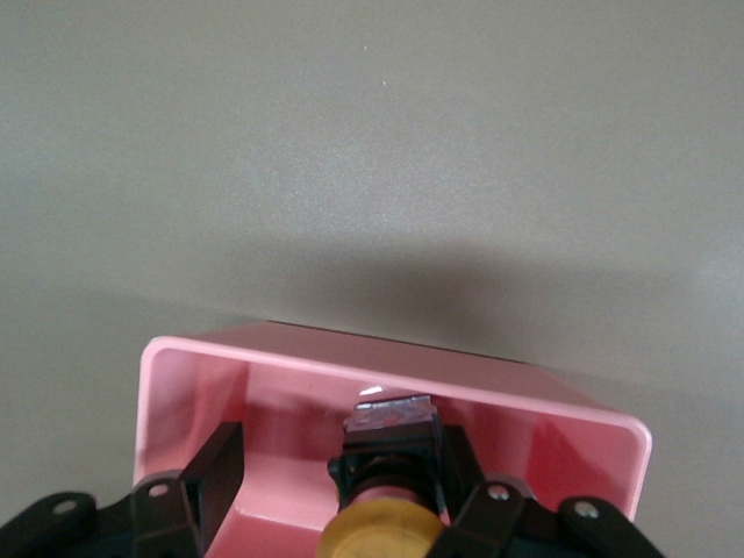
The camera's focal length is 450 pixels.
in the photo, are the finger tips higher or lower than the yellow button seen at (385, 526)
Higher
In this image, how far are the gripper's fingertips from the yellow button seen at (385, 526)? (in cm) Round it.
Around 5 cm
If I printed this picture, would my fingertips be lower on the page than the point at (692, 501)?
No
